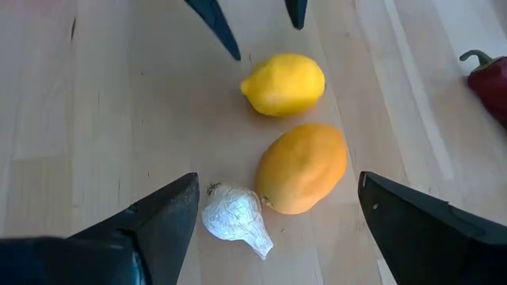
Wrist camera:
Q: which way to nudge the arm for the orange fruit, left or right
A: right
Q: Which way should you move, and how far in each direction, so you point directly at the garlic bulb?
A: left: 2.3 centimetres, then down: 5.3 centimetres
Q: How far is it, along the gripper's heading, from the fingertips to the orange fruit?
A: roughly 5.8 centimetres
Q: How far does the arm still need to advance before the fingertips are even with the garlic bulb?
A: roughly 4.8 centimetres
